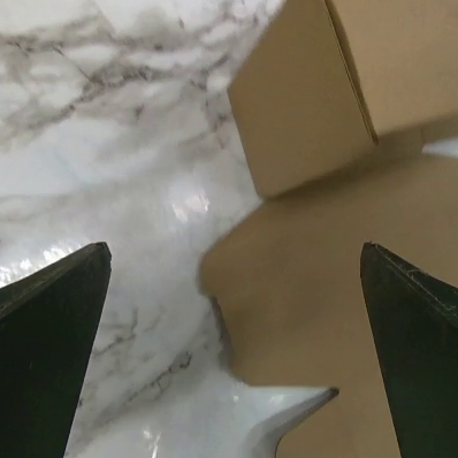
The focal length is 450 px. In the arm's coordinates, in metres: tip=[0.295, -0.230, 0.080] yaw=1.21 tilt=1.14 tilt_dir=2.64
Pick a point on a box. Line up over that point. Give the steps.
Box: at (389, 43)
Spot straight below the gripper: (198, 272)
Gap right in the picture ≈ 0.036 m
Gap up in the picture ≈ 0.060 m
Picture right, in the arm's axes = (cos(yaw), sin(yaw)) = (cos(1.21), sin(1.21)) = (0.353, 0.936)
Picture up, in the arm's axes = (-sin(yaw), cos(yaw)) = (-0.936, 0.353)
Move = gap right × picture right + gap up × picture up = 0.036 × (0.353, 0.936) + 0.060 × (-0.936, 0.353) = (-0.043, 0.055) m
New position = tip + move = (0.295, -0.230) + (-0.043, 0.055) = (0.252, -0.175) m
Distance to move = √((-0.043)² + 0.055²) = 0.070 m
Lined up before the move (within 0.02 m)? 0.070 ≥ 0.02, so no
